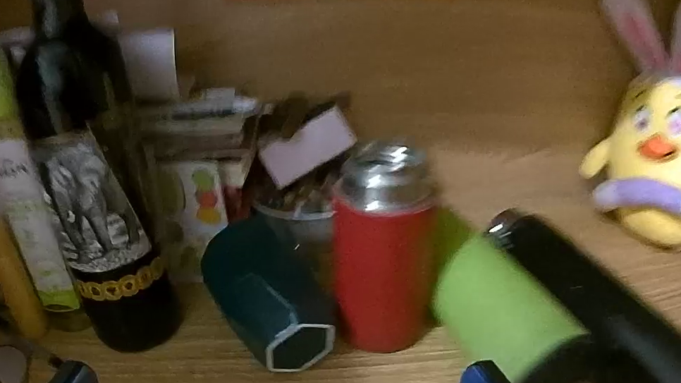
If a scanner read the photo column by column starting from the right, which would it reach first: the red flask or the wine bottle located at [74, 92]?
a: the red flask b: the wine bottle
a
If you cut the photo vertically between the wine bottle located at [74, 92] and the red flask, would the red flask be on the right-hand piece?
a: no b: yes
b
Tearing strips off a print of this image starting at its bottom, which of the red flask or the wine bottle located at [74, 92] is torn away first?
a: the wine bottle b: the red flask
b
